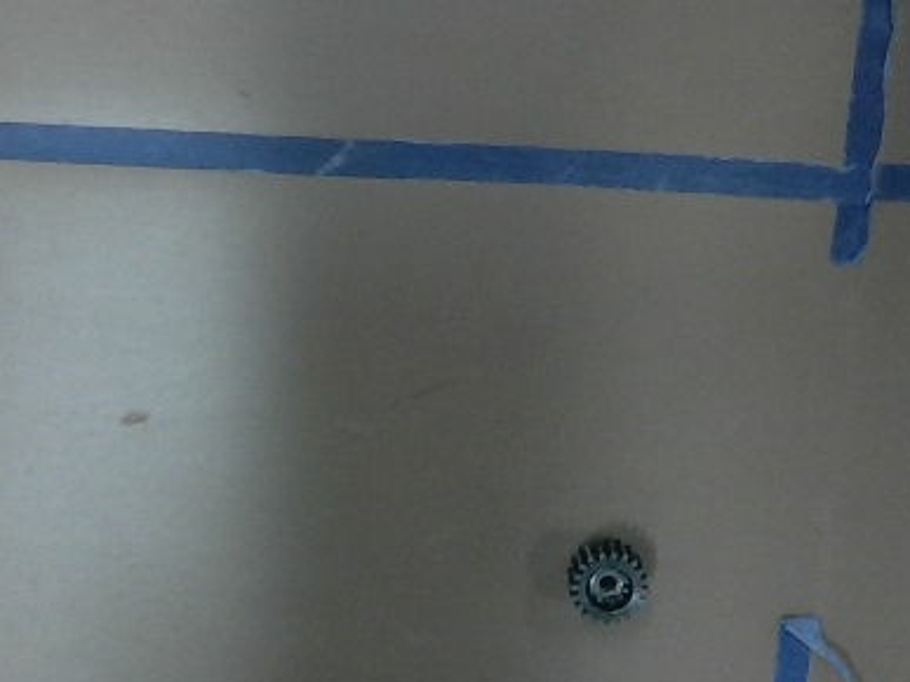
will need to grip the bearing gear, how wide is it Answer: 0.023 m.
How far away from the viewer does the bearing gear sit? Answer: 0.310 m.
